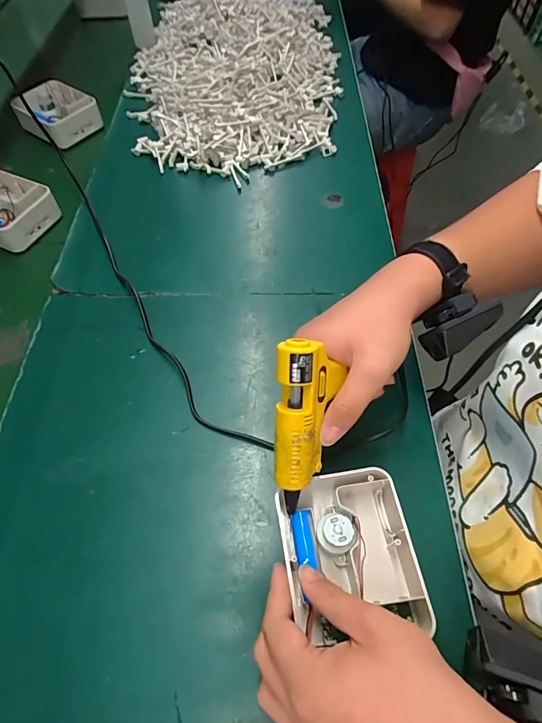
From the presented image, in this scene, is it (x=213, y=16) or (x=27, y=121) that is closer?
(x=27, y=121)

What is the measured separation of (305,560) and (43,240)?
1.795ft

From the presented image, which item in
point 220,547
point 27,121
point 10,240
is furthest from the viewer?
point 27,121

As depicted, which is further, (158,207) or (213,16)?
(213,16)

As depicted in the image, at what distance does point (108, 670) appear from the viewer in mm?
283

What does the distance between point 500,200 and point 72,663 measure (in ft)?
1.799

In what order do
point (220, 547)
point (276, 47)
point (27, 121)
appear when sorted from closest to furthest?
point (220, 547) < point (27, 121) < point (276, 47)

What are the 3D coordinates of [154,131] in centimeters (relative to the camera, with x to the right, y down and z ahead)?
(-19.4, -37.7, 68.4)

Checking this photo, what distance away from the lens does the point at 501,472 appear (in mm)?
317

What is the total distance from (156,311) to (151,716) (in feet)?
1.266

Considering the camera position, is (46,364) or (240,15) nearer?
(46,364)

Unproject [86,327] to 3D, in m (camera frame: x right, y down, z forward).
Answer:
(-0.217, -0.038, 0.465)

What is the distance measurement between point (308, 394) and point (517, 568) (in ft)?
0.637

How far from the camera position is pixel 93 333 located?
0.461m

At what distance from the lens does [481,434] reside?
0.341m

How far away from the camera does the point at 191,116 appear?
678 mm

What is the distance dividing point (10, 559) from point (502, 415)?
424mm

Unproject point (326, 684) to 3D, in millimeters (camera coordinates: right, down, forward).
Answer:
(31, 181, 209)

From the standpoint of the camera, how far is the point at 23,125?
710mm

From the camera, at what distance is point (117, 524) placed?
342 mm

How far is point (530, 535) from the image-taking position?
280 mm

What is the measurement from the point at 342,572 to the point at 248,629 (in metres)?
0.088

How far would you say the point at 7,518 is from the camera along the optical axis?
1.123ft
